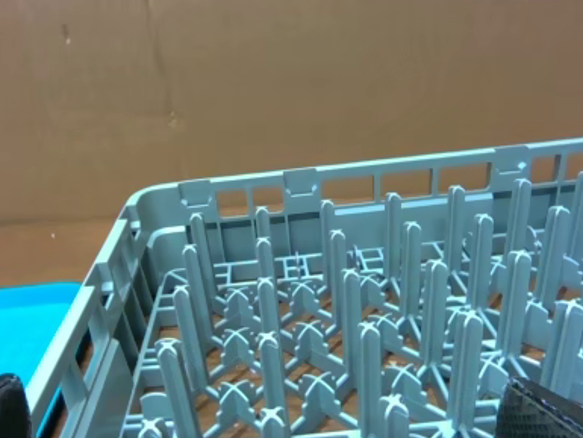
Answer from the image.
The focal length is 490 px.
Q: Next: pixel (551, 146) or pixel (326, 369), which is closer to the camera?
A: pixel (326, 369)
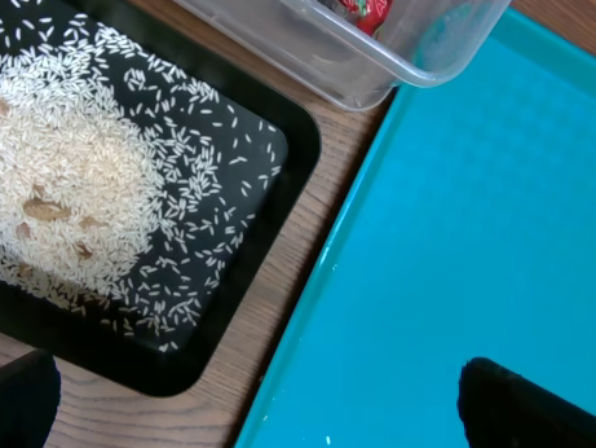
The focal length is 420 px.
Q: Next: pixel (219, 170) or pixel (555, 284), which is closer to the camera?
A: pixel (219, 170)
